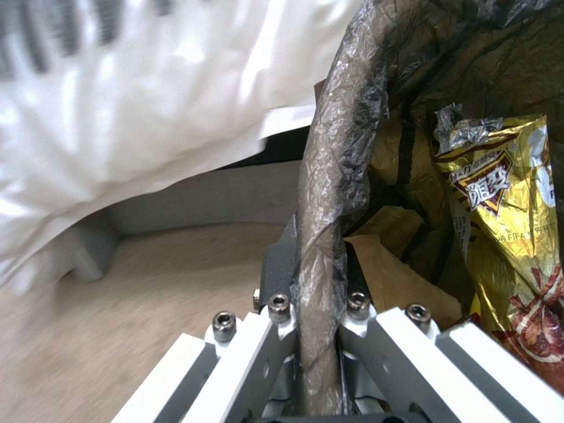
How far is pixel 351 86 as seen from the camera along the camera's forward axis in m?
0.107

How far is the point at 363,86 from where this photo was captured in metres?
0.108

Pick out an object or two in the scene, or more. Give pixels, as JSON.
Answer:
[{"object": "gold foil snack packet", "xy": [506, 205]}, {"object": "bag-lined trash bin", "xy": [329, 193]}]
